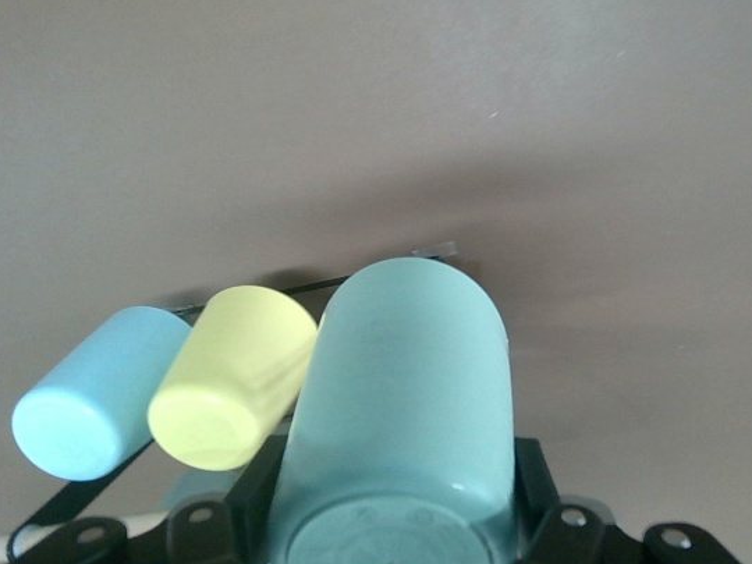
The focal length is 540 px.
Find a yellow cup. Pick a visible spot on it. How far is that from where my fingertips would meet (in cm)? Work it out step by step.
Where the fingertips would meet: pixel (406, 462), depth ≈ 16.4 cm
Yellow cup: pixel (236, 375), depth ≈ 26.6 cm
Ahead = object depth - fingertip depth = 26.6 - 16.4 = 10.2 cm
Right of the fingertips ≈ -9.1 cm
Down from the fingertips ≈ -0.6 cm
Straight-line distance = sqrt(ahead^2 + right^2 + down^2) = sqrt(10.2^2 + (-9.1)^2 + (-0.6)^2) = 13.7 cm
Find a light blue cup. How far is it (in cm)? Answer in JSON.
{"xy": [393, 502], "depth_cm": 10.9}
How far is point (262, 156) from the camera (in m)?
0.382
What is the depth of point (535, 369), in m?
0.415
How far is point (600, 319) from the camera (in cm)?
39.9
